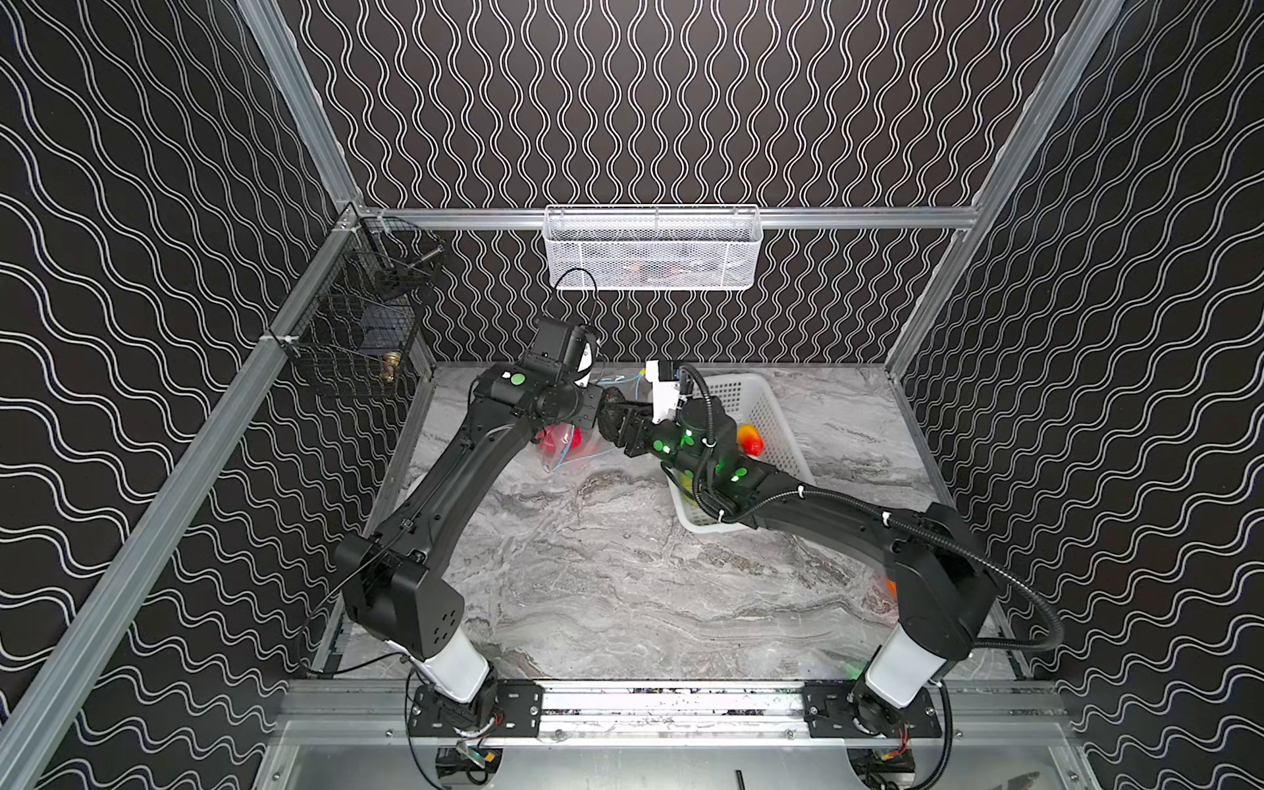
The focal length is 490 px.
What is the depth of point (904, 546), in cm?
47.6
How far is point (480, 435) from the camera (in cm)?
50.6
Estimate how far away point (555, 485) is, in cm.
101.5
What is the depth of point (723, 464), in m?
0.64
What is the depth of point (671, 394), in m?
0.70
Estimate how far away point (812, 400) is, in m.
1.17
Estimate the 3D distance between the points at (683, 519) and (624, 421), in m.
0.25
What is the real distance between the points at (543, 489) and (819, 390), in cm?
69.0
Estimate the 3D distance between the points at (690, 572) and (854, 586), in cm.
29.4
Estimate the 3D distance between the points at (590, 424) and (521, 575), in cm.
36.1
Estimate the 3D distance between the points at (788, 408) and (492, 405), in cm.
80.4
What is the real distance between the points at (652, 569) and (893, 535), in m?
0.50
